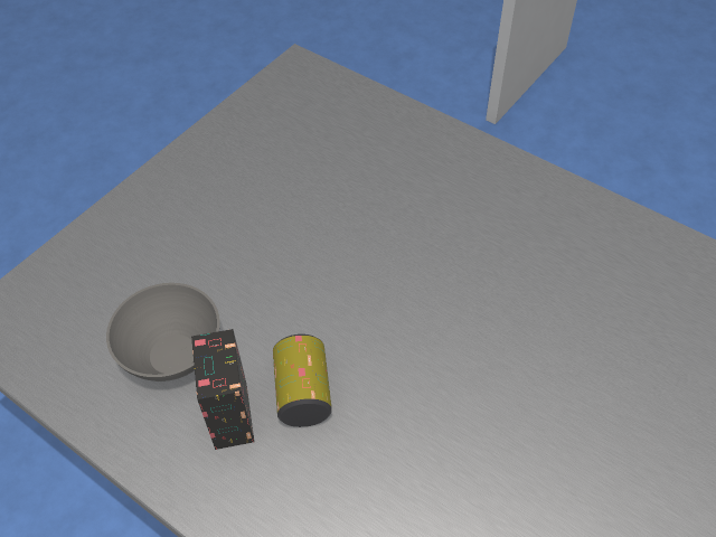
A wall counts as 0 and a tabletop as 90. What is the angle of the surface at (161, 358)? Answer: Approx. 90 degrees.
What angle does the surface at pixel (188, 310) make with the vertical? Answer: Approx. 33 degrees.
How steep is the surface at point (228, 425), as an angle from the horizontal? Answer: Approx. 90 degrees.
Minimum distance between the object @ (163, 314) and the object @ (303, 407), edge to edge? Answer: Approx. 78 mm.
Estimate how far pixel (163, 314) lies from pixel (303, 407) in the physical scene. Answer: Approx. 279 mm.
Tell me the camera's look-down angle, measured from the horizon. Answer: Approx. 52 degrees.
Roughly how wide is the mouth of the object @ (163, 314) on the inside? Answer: Approx. 150 mm.
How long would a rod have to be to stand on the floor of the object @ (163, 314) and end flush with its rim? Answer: Approx. 70 mm.
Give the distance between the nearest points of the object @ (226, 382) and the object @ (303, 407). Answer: Approx. 37 mm.
